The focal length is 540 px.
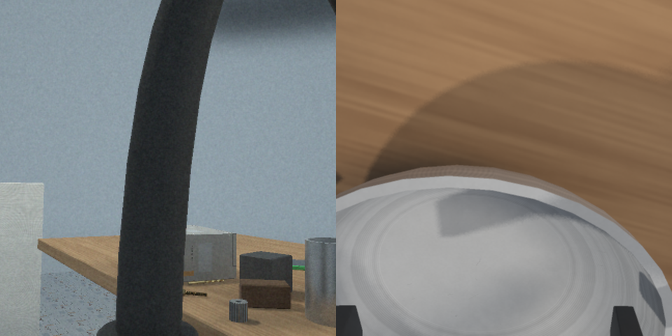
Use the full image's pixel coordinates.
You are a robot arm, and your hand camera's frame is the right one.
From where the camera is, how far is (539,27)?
124 millimetres

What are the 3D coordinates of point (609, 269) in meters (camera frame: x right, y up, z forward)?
(0.030, -0.029, 0.153)

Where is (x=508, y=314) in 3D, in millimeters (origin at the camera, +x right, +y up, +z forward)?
(1, -48, 176)

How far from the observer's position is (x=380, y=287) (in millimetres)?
170

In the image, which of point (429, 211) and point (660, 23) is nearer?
point (660, 23)

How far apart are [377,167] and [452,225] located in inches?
1.05

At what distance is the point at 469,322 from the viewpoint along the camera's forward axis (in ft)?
0.59

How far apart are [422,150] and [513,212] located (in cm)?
3.1

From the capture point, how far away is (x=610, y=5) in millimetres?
121

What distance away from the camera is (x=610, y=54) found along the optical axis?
127 millimetres

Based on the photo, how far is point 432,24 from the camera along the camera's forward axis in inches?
4.92

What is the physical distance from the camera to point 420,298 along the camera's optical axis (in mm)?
173

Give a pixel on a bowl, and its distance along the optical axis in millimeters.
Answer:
[460,261], 163 millimeters

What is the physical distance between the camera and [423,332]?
0.590 ft

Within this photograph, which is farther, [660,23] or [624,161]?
[624,161]

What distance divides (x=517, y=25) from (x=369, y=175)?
0.196ft
